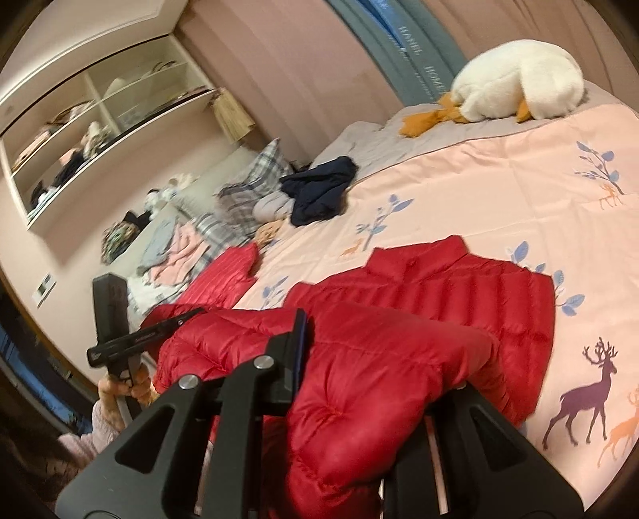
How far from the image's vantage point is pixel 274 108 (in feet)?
4.989

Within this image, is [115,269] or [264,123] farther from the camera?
[264,123]

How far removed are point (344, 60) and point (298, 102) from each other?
0.452m

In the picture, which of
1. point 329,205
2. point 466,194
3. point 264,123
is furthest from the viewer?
point 264,123

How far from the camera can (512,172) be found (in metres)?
0.402

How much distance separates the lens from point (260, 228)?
1190 millimetres

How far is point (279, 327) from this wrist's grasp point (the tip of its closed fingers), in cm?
2.4

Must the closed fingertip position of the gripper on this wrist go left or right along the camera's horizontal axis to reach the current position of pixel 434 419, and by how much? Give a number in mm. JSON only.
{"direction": "right", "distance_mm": 39}

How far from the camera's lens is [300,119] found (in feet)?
5.008

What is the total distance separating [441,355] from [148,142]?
2025mm

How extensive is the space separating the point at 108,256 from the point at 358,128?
1716mm

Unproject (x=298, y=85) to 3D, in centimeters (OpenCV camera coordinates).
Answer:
(-13.6, -110.2, 133.3)

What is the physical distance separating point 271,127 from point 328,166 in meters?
1.105

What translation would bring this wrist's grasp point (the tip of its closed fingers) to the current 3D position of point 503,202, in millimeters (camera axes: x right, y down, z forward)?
(358, -138, 246)

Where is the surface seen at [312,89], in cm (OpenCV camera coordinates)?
(-4.6, -106.0, 132.6)

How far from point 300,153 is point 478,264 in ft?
5.466

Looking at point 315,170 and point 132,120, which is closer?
point 315,170

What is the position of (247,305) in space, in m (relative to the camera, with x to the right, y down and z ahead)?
(-0.225, 0.158, 0.728)

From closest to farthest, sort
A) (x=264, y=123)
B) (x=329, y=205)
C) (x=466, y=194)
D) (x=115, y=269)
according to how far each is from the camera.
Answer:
1. (x=466, y=194)
2. (x=329, y=205)
3. (x=115, y=269)
4. (x=264, y=123)

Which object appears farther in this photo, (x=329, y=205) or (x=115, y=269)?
(x=115, y=269)

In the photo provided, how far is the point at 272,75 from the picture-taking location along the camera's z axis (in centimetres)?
132.7

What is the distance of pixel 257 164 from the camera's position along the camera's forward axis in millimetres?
1389

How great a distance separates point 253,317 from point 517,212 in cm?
45.5

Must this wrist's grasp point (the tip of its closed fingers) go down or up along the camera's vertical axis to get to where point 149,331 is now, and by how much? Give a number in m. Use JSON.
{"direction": "down", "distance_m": 0.050}

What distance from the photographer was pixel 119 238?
1092 mm

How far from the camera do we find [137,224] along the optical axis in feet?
4.000

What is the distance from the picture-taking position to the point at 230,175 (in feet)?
5.162
